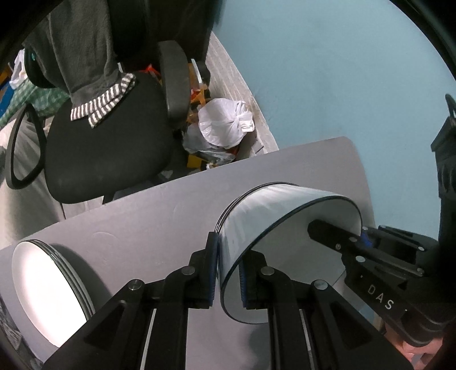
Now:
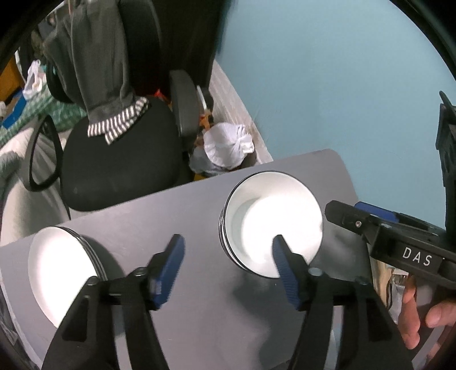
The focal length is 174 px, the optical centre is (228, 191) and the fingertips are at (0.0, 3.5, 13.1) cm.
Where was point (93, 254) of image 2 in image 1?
[68, 270]
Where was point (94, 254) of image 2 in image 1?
[70, 270]
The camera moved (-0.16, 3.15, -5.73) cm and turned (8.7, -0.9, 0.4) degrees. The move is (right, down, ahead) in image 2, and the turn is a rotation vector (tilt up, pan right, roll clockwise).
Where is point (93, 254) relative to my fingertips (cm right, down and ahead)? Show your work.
Same point in image 1: (68, 270)
Lens distortion: too large to triangulate
Estimated depth ≈ 17.0 cm
Right of the camera ≈ -18.1 cm
Down from the camera ≈ 8.4 cm
From the fingertips = (right, down, depth) − fingertips = (-18.1, 8.4, 17.0) − (0.0, 3.5, 13.1) = (-18.1, 4.9, 3.9) cm
Is that point where the fingertips would close? no
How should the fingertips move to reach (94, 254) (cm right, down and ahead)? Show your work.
Same point in image 1: (70, 270)
Lens distortion: too large to triangulate
Estimated depth ≈ 17.3 cm
Right of the camera ≈ -18.0 cm
Down from the camera ≈ 8.5 cm
From the fingertips = (right, down, depth) − fingertips = (-18.0, 8.5, 17.3) − (0.0, 3.5, 13.1) = (-18.0, 5.0, 4.2) cm
Is that point where the fingertips would close? no
